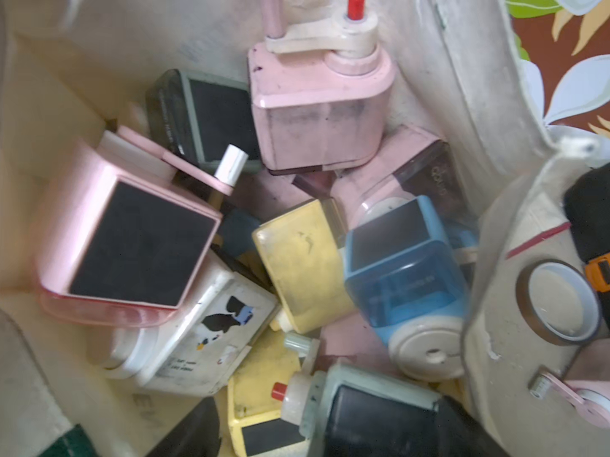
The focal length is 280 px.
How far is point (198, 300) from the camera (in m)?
0.145
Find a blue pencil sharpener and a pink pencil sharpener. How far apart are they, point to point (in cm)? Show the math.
Blue pencil sharpener: pixel (405, 283), depth ≈ 14.2 cm
Pink pencil sharpener: pixel (321, 65), depth ≈ 15.8 cm
Difference in the image plane ≈ 11.9 cm
Depth difference = 15.8 - 14.2 = 1.6 cm
Straight-line distance = √(difference in the image plane² + depth difference²) = √(11.9² + 1.6²) = 12.0 cm
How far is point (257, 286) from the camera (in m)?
0.171
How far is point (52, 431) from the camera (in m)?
0.104
